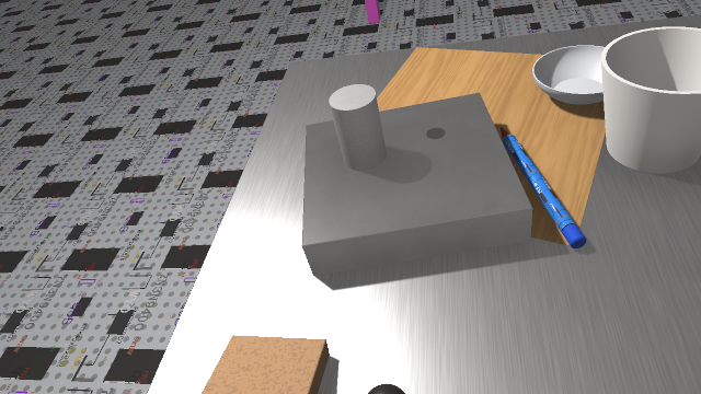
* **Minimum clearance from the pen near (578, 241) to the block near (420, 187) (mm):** 9 mm
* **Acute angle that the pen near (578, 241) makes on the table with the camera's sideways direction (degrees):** 82°
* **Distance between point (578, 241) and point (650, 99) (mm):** 102 mm
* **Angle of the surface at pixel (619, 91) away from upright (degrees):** 10°
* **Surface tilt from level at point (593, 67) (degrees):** 42°
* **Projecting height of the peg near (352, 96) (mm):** 55 mm
